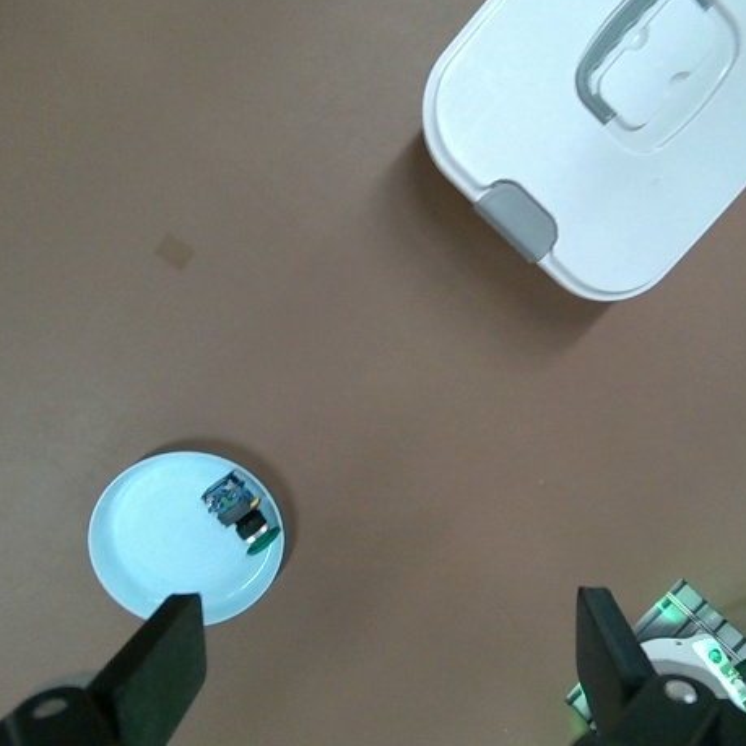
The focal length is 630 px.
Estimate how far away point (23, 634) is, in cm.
62.9
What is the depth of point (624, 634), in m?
0.125
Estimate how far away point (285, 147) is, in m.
0.583
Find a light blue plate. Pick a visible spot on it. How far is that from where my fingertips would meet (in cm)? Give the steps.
Where the fingertips would meet: at (394, 601), depth: about 16.4 cm
Light blue plate: at (160, 546), depth: about 63.0 cm
Forward = object depth - fingertip depth = 63.0 - 16.4 = 46.6 cm
Right of the fingertips: about -26.5 cm
Down from the fingertips: about 12.3 cm
Distance = sqrt(forward^2 + right^2 + down^2) = sqrt(46.6^2 + (-26.5)^2 + 12.3^2) = 55.0 cm
